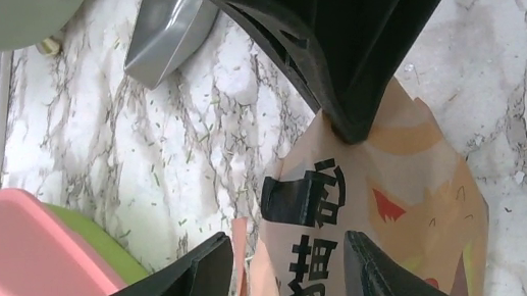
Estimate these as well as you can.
Find the left/right offset of the grey metal scoop at 174,22 relative to the tips of the gripper. Report lengths in inches. left: 5.1 inches
Find the left/right offset of the printed litter pouch relative to the tips of the gripper. Report lengths in inches. right: 2.1 inches
How far does the hand have to reach forward to get level with the printed litter pouch? Report lengths in inches. 1.7 inches
What is the distance between the camera and the grey metal scoop at 174,22? Report lengths in inches. 16.4 inches
